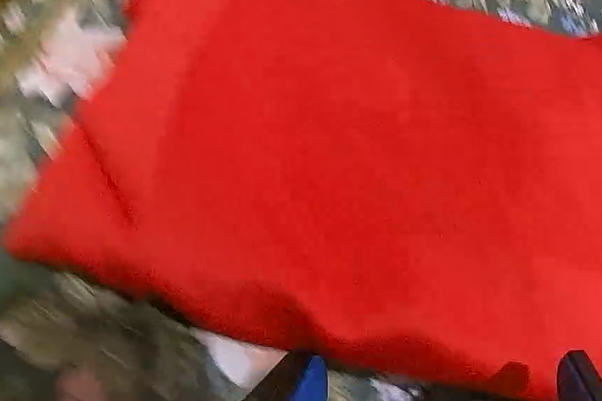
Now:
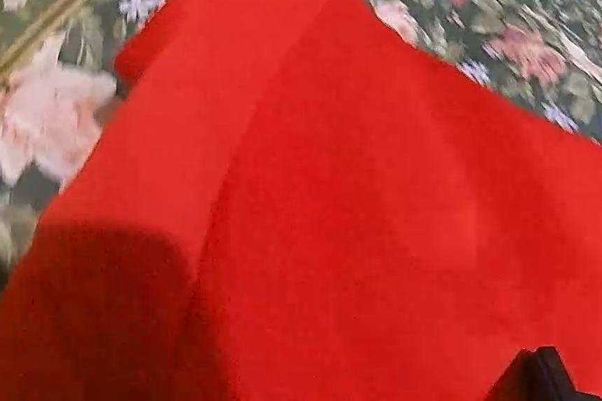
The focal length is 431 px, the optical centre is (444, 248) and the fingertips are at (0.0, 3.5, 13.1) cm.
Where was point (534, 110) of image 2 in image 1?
[486, 14]
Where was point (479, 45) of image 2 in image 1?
out of view
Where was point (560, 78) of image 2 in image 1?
out of view
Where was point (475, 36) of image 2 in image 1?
out of view
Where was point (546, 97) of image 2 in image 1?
[500, 4]
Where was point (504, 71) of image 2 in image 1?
out of view
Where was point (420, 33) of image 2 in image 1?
out of view
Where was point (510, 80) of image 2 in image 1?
out of view
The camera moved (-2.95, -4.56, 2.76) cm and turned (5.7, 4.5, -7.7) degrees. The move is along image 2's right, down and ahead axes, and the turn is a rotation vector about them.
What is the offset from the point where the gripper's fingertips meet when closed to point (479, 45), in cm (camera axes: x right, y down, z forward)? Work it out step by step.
Match in image 1: out of view, so can't triangulate
Estimated depth: about 27.5 cm
Right of the camera: about 2.5 cm
Down from the camera: about -14.1 cm
Offset = (right, down, depth) - fingertips = (2.5, -14.1, 27.5) - (0.0, 3.5, 13.1) = (2.5, -17.6, 14.4) cm
If I closed now, would that point be between the fingertips? no
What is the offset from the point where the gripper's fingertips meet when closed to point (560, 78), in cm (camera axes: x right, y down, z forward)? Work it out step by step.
Match in image 1: out of view, so can't triangulate
Estimated depth: about 29.9 cm
Right of the camera: about 8.8 cm
Down from the camera: about -12.8 cm
Offset = (right, down, depth) - fingertips = (8.8, -12.8, 29.9) - (0.0, 3.5, 13.1) = (8.8, -16.3, 16.8) cm
If I closed now, would that point be between the fingertips? no
